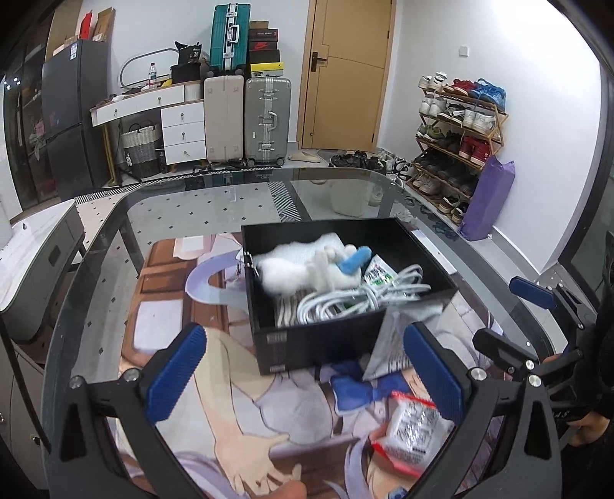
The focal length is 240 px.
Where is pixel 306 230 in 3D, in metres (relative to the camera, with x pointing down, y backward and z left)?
(-0.025, -0.239, 0.000)

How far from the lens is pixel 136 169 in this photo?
1.544 meters

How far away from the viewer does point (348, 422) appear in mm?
153

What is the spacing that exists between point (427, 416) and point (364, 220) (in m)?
0.204

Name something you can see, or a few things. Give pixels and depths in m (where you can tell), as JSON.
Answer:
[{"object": "red-edged packet", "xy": [412, 434], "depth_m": 0.123}, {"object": "tabletop", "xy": [173, 215]}, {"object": "black box", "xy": [318, 342], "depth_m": 0.159}]

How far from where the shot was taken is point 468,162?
3.775 ft

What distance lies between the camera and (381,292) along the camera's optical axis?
18.2 centimetres

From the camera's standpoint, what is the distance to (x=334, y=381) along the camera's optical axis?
0.599 ft

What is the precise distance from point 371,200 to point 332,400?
0.585m

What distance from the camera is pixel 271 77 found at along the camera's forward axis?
4.531 ft

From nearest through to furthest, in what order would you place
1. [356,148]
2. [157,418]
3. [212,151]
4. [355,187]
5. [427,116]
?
1. [157,418]
2. [355,187]
3. [427,116]
4. [212,151]
5. [356,148]

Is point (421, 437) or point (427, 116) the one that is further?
point (427, 116)

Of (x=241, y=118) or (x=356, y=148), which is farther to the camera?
(x=356, y=148)

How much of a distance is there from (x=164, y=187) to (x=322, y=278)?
1.632ft

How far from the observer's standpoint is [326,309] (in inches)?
7.23

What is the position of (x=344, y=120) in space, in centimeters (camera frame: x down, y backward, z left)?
(-143.4, -218.8, -40.8)

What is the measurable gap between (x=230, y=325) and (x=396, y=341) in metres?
0.154

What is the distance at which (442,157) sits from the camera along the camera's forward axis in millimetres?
1499
